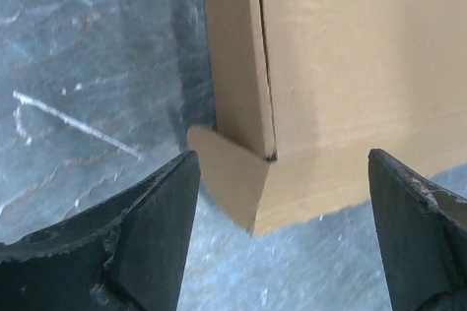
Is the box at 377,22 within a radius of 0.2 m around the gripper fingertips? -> yes
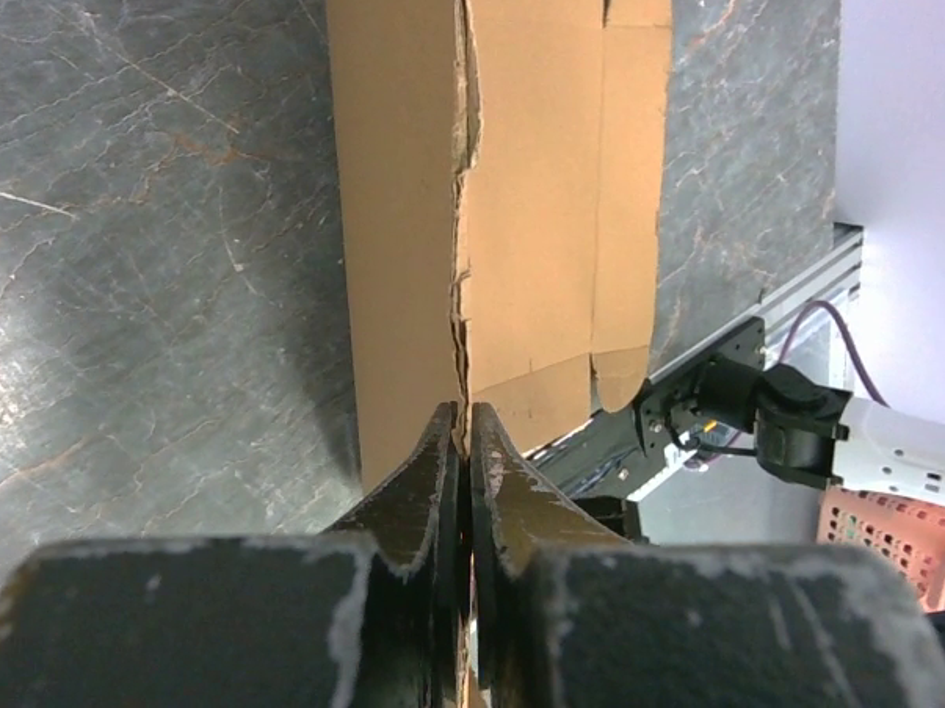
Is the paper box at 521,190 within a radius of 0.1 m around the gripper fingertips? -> no
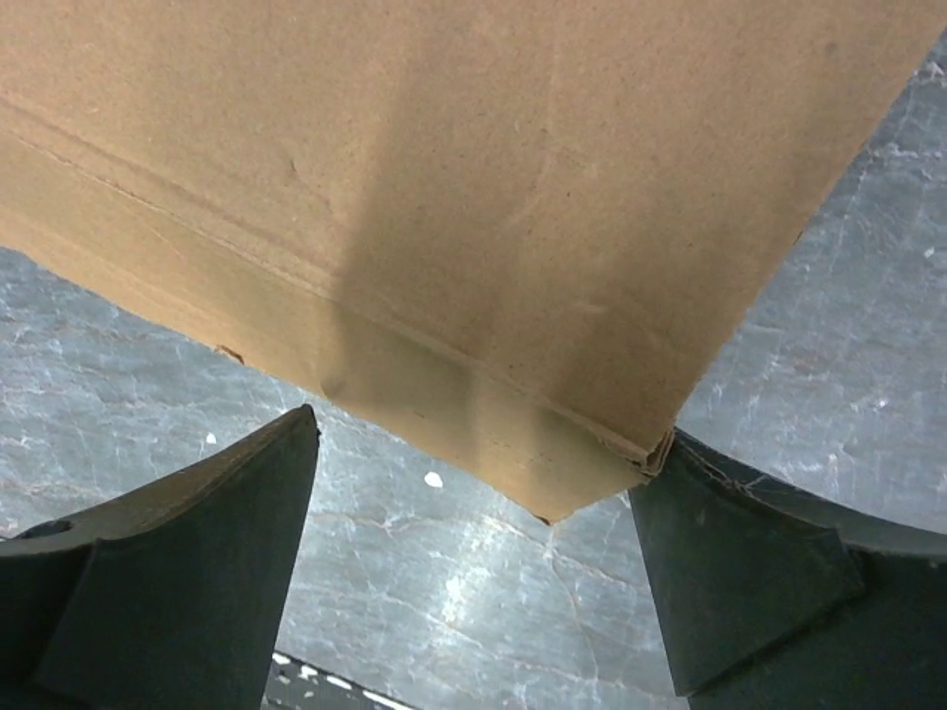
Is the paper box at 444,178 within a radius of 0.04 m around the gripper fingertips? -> no
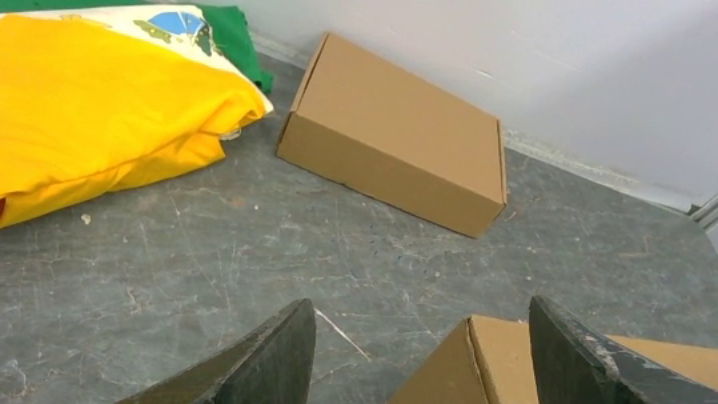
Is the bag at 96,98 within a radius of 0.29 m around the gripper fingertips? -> no
